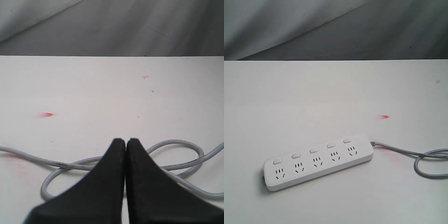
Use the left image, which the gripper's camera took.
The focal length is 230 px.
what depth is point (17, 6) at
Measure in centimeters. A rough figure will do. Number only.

85

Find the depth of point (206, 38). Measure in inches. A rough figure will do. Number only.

36

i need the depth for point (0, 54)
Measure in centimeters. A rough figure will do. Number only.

97

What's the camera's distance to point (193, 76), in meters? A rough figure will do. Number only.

0.56

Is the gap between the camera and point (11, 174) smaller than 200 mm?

No

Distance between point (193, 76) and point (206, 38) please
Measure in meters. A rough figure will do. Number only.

0.45

